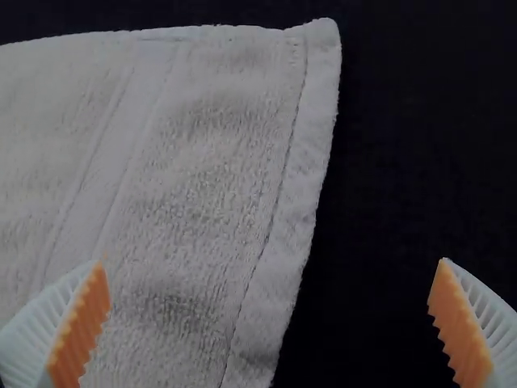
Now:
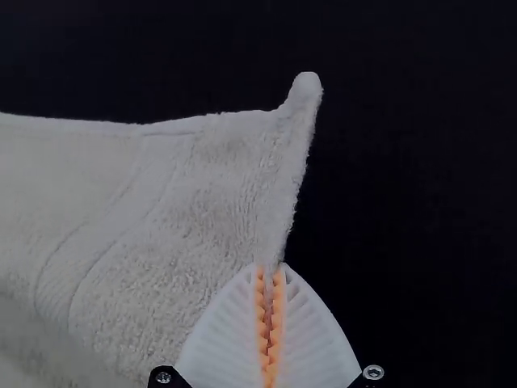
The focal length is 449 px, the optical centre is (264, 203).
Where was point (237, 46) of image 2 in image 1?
out of view
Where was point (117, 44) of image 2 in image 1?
out of view
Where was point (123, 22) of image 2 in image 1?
out of view
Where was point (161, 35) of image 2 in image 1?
out of view
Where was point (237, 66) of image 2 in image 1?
out of view
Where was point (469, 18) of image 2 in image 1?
out of view
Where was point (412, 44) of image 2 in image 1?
out of view
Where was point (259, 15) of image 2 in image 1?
out of view
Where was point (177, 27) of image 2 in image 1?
out of view
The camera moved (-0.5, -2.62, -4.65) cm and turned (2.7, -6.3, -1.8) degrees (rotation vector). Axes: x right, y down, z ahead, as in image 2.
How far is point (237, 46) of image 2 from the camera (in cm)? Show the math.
Match in image 1: out of view, so can't triangulate
Depth ≈ 28.6 cm
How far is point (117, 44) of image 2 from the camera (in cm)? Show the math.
Match in image 1: out of view, so can't triangulate
Depth ≈ 32.6 cm
